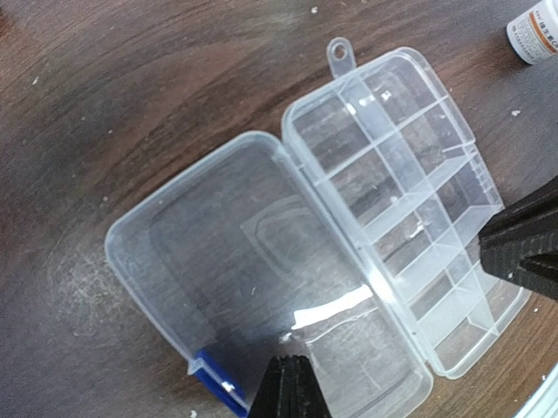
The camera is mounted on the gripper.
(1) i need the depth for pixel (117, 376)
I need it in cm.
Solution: 9.5 cm
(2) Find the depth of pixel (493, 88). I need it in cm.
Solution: 12.3 cm
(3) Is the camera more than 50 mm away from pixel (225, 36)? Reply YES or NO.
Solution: YES
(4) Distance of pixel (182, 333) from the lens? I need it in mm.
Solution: 100 mm
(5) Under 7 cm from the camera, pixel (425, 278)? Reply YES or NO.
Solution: NO
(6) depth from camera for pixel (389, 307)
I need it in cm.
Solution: 11.0 cm
